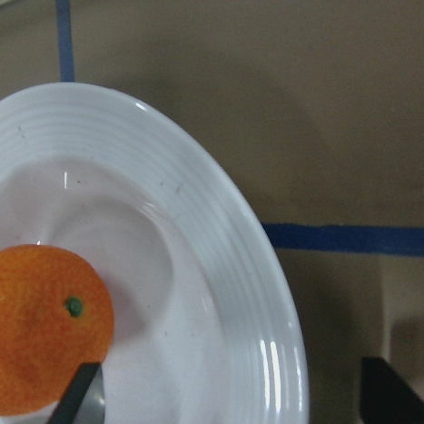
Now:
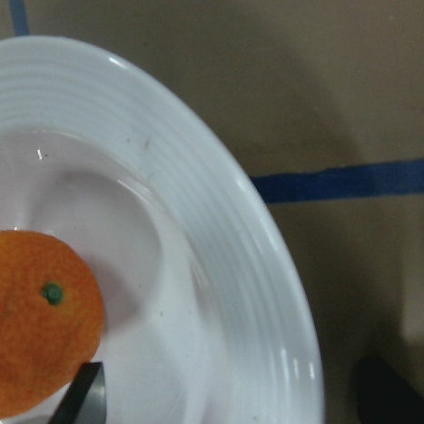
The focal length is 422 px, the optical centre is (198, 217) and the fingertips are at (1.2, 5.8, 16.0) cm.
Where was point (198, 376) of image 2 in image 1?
[194, 393]
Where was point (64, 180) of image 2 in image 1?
[91, 204]
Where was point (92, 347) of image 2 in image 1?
[102, 357]
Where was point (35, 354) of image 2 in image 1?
[55, 359]
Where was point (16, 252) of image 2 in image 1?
[46, 267]
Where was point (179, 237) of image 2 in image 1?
[192, 268]
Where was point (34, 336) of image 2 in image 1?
[55, 343]
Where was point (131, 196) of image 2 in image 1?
[151, 226]
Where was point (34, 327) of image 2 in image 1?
[57, 335]
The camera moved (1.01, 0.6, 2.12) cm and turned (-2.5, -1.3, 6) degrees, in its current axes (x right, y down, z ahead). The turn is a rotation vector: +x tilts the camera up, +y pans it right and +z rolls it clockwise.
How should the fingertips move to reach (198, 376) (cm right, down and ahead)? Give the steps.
Same point in image 1: (194, 393)
Lens distortion: small
With the camera's turn undone = (194, 393) rotated by (2.5, 1.3, -6) degrees = (221, 371)
Parallax in x = 221 − 198 = 23 px
Pixels from centre = 221 − 198 = 23 px
Depth = (focal length × move right − pixels from centre × move ahead) ÷ parallax = (422 × 1.01 − 23 × 2.12) ÷ 23 = (426.22 − 48.76) ÷ 23 = 377.46 ÷ 23 = 16.4 cm
Right of the camera = (x − centre x) × depth ÷ focal length = (198 − 198) × 16.4 ÷ 422 = 0.0 cm
Down from the camera = (y − centre y) × depth ÷ focal length = (376 − 217) × 16.4 ÷ 422 = 6.2 cm
From the fingertips = (right, down, depth) − fingertips = (0.0, 6.2, 16.4) − (1.2, 5.8, 16.0) = (-1.2, 0.4, 0.4) cm
Would closing now pinch that exact spot? yes
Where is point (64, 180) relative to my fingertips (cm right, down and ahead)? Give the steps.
Same point in image 1: (91, 204)
Lens distortion: small
With the camera's turn undone = (91, 204) rotated by (2.5, 1.3, -6) degrees = (99, 196)
Parallax in x = 99 − 64 = 35 px
Pixels from centre = 99 − 198 = -99 px
Depth = (focal length × move right − pixels from centre × move ahead) ÷ parallax = (422 × 1.01 − (-99) × 2.12) ÷ 35 = (426.22 − (-209.88)) ÷ 35 = 636.1 ÷ 35 = 18.2 cm
Right of the camera = (x − centre x) × depth ÷ focal length = (64 − 198) × 18.2 ÷ 422 = -5.8 cm
Down from the camera = (y − centre y) × depth ÷ focal length = (180 − 217) × 18.2 ÷ 422 = -1.6 cm
From the fingertips = (right, down, depth) − fingertips = (-5.8, -1.6, 18.2) − (1.2, 5.8, 16.0) = (-7.0, -7.4, 2.2) cm
Would closing now pinch that exact spot? no
